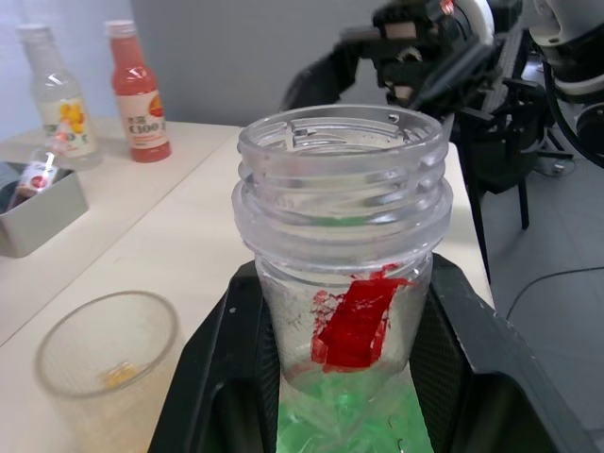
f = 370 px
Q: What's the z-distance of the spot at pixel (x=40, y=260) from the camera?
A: Estimated at 15.6 in.
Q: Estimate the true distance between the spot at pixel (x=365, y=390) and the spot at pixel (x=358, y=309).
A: Just about 0.9 in.
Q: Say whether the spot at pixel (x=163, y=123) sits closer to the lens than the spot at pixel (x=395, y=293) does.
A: Nope
